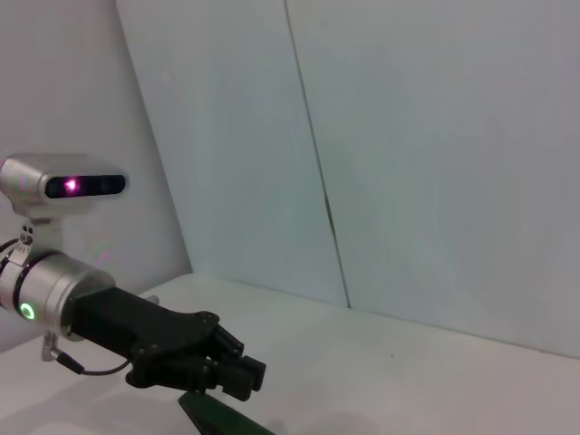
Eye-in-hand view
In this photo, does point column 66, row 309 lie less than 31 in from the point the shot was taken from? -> Yes.
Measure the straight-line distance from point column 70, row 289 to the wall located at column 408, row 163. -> About 13.7 in.
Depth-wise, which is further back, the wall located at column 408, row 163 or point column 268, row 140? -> Point column 268, row 140.
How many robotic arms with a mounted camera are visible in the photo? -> One arm
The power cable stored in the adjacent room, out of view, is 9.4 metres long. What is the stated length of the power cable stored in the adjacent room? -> 9.4 metres
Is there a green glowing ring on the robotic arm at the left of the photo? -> Yes, there is.
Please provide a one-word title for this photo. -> Robotics
